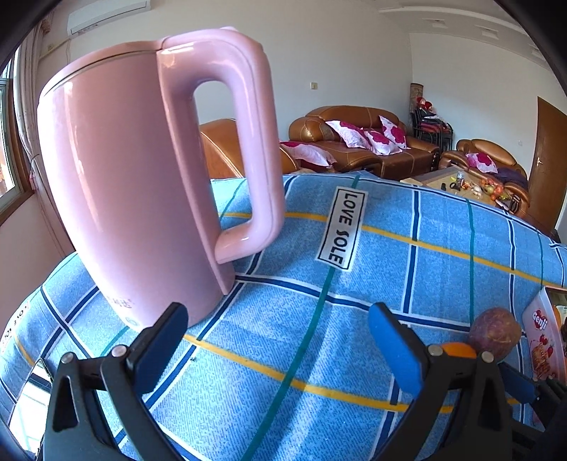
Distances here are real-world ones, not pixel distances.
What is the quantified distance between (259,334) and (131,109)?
0.173 meters

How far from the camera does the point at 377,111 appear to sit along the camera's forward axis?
2337 mm

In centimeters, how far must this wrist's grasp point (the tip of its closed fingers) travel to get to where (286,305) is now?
4.9

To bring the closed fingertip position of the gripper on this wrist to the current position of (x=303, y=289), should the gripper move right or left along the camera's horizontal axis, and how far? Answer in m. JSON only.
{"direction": "right", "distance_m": 0.022}

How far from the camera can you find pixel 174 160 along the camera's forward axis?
114 mm

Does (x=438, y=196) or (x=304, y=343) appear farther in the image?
(x=438, y=196)

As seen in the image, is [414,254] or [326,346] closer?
[326,346]

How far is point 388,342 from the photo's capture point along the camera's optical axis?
81 millimetres

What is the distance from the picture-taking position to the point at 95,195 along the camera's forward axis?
3.51 inches

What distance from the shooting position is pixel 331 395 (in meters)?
0.113

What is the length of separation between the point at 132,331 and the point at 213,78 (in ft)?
0.700

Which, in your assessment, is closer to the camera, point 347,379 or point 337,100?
point 347,379

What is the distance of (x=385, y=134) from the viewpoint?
224.8cm

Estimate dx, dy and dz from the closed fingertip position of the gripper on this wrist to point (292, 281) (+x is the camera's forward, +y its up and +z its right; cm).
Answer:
(5.9, 0.1, 1.3)

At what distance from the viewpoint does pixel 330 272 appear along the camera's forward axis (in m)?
0.192

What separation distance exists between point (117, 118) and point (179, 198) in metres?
0.066

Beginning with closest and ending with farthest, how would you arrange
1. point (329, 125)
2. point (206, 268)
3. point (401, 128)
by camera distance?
1. point (206, 268)
2. point (329, 125)
3. point (401, 128)

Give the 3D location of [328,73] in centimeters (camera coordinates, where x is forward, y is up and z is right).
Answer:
(198.1, 204.0, 61.6)

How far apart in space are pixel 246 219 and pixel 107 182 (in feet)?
0.570

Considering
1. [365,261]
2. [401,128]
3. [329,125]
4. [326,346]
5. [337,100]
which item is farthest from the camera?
[401,128]

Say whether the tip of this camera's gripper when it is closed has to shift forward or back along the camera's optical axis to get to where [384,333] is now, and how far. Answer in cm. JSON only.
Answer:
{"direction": "back", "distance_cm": 4.4}

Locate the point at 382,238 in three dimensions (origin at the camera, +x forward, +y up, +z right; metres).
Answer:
(0.197, 0.004, 0.104)

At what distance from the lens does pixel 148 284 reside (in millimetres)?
130

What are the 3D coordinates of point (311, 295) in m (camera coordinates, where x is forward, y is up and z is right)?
(0.178, -0.045, 0.029)

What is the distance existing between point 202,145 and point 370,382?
20.6 centimetres

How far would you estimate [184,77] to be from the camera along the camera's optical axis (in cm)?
8.7

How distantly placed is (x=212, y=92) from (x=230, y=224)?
194.9cm
